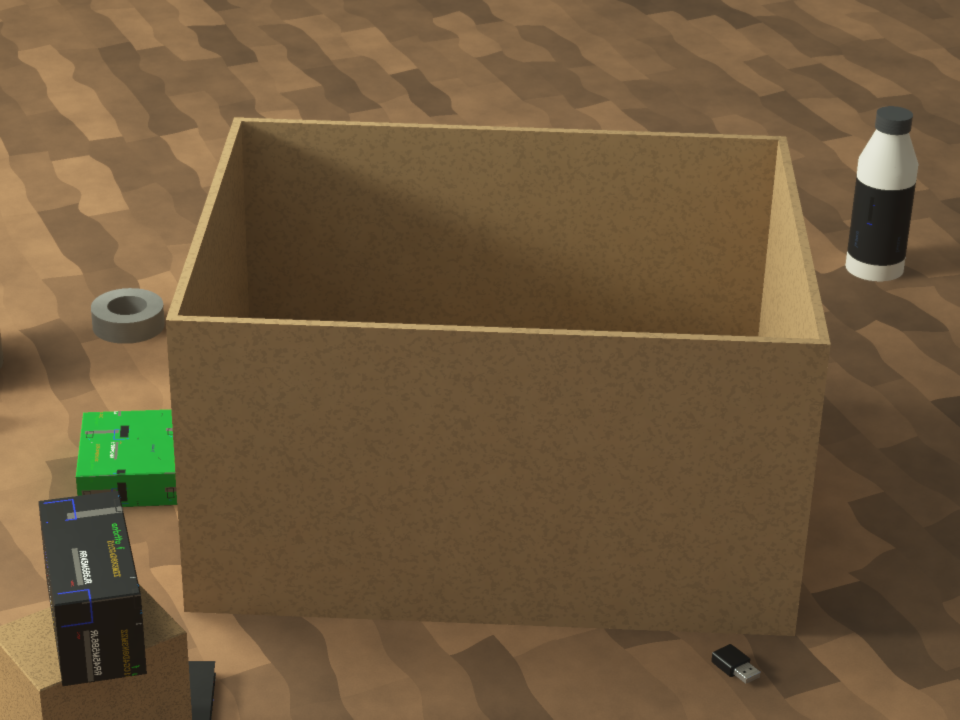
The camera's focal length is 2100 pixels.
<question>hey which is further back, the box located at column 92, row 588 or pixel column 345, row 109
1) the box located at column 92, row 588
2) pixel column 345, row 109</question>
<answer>2</answer>
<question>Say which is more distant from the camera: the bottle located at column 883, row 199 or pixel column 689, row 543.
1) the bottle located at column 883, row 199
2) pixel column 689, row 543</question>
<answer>1</answer>
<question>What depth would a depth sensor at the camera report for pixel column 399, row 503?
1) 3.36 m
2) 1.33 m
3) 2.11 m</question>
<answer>2</answer>
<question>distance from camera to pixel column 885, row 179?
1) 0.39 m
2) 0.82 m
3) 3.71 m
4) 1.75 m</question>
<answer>4</answer>
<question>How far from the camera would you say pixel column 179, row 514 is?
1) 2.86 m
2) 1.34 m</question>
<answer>2</answer>
